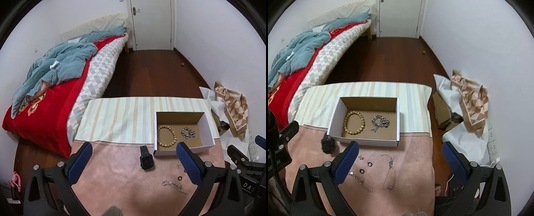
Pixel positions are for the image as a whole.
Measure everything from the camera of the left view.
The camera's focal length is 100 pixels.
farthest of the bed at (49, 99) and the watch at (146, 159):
The bed.
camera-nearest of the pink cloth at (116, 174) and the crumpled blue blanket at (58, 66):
The pink cloth.
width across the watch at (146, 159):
3.3 cm.
